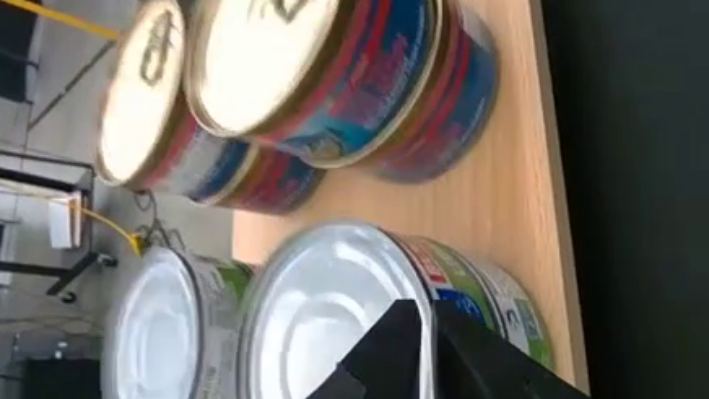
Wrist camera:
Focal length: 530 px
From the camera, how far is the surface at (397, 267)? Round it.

0.13 metres

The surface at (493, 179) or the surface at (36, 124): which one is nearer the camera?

The surface at (493, 179)

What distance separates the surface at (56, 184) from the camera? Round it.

2.88 metres

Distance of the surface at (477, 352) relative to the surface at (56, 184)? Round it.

3.24 metres

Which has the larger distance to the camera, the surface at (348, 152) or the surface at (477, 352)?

The surface at (348, 152)

